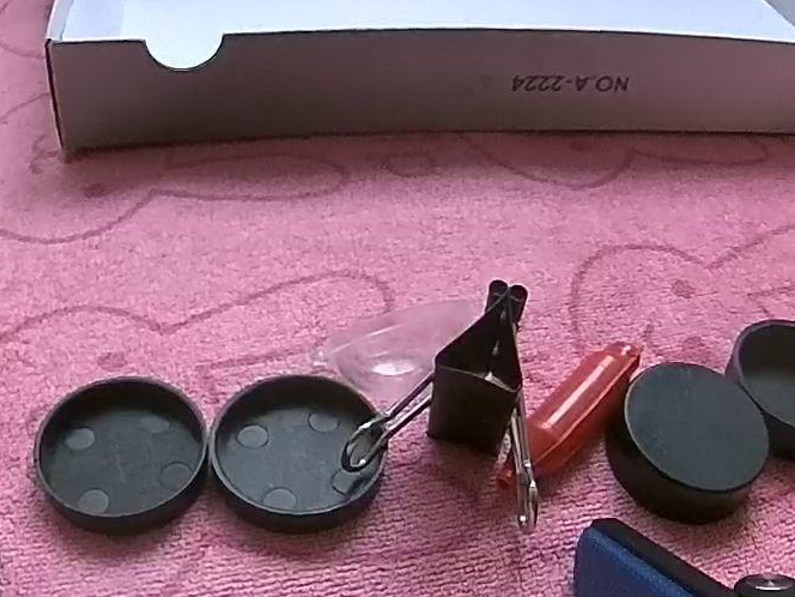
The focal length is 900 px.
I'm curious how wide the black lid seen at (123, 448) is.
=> 3 centimetres.
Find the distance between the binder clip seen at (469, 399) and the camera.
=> 16 centimetres.
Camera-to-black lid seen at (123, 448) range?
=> 17 centimetres.
